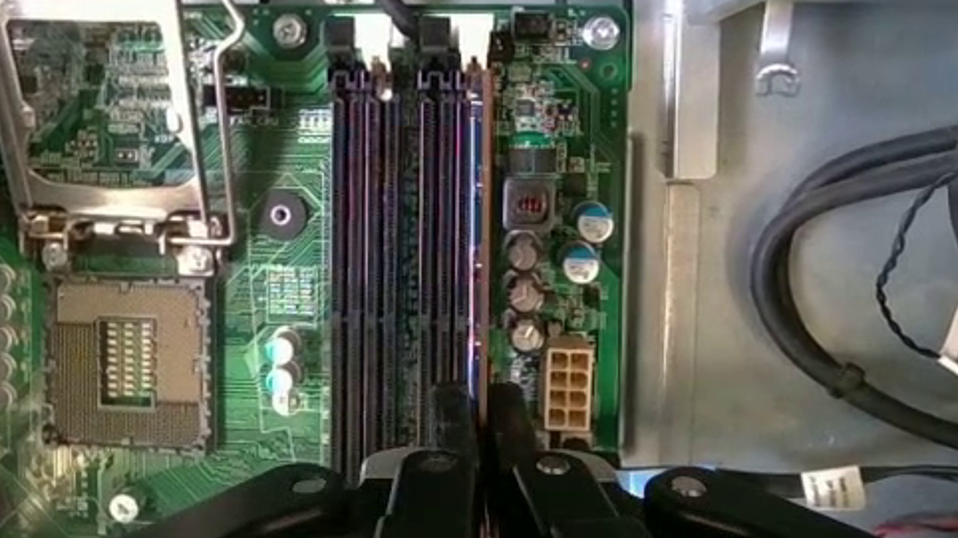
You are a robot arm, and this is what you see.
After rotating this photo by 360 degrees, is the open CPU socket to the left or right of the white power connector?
Left
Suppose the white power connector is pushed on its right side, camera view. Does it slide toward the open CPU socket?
Yes
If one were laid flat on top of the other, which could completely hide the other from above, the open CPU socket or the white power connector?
The open CPU socket
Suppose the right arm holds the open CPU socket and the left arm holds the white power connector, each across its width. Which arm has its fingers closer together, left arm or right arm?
Left arm
